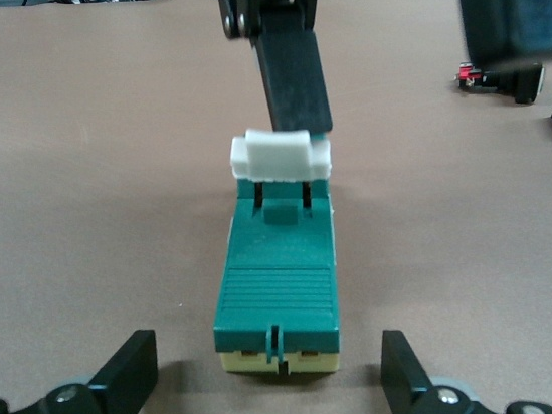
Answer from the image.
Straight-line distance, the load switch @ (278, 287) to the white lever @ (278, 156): 5.2 cm.
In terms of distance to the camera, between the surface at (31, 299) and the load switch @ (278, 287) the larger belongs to the surface at (31, 299).
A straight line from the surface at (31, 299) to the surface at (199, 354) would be 8.8 cm long.
